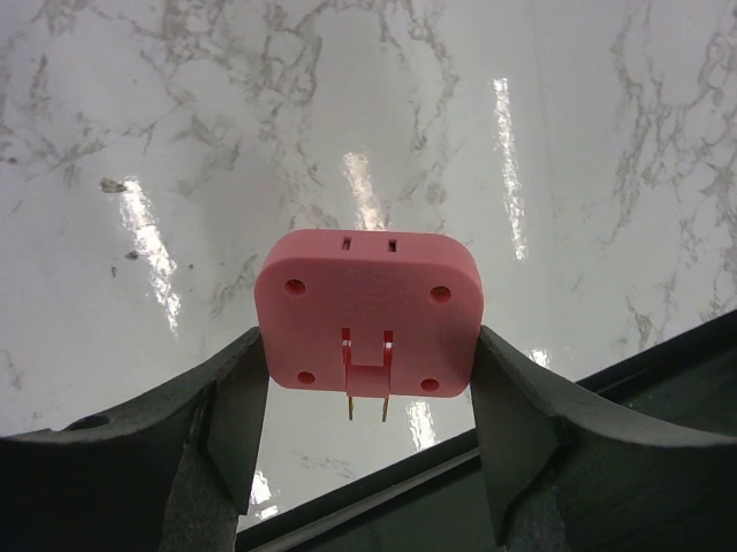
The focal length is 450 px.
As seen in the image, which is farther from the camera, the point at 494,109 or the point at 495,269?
the point at 495,269

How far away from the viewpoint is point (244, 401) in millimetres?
115

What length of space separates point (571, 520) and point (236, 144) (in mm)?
208

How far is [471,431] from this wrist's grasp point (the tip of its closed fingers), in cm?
20.4

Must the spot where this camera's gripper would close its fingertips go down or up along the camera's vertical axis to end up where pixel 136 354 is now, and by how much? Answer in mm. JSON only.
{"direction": "down", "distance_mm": 21}

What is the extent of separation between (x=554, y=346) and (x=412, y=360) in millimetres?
222

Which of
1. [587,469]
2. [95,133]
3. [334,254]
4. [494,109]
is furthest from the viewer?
[494,109]

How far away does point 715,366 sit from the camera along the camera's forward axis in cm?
38.3

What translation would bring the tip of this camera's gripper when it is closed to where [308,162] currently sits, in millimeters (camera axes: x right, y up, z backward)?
(-33, 78, -84)

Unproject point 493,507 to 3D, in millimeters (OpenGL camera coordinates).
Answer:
(29, -57, -111)

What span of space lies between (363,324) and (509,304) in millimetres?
194

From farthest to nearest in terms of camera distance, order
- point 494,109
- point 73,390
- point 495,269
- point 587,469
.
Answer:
point 495,269, point 494,109, point 73,390, point 587,469

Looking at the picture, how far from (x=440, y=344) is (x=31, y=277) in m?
0.195

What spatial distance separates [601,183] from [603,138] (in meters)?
0.029

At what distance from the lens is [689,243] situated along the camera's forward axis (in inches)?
13.27

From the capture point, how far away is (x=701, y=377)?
1.250ft

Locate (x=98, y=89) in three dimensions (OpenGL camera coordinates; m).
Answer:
(-0.122, 0.083, -0.196)

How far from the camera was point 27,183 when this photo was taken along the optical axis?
197 millimetres

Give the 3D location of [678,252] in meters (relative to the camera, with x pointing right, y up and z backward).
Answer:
(0.228, 0.019, -0.336)

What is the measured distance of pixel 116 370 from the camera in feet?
0.755

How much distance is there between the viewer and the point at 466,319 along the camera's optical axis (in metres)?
0.125

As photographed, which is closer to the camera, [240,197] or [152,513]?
[152,513]

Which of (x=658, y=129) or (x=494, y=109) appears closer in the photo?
(x=494, y=109)

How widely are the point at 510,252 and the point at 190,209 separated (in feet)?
0.624

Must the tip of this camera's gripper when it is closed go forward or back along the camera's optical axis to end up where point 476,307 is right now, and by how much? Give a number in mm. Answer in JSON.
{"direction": "back", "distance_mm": 26}

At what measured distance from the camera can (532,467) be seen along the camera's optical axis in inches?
3.15

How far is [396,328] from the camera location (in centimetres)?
12.8
